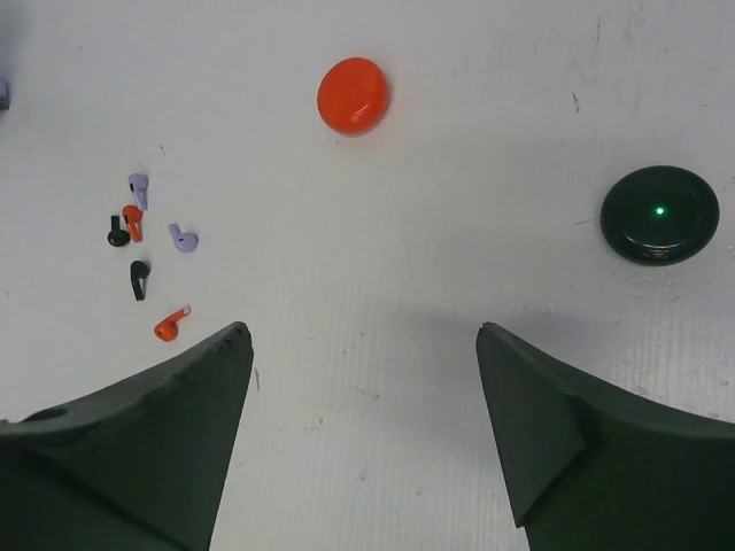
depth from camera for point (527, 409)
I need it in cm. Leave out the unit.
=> 10.5
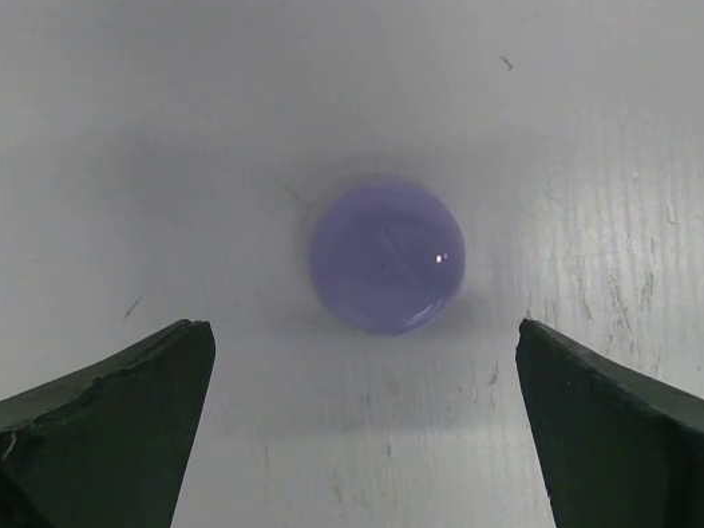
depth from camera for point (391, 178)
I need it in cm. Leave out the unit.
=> 17.0
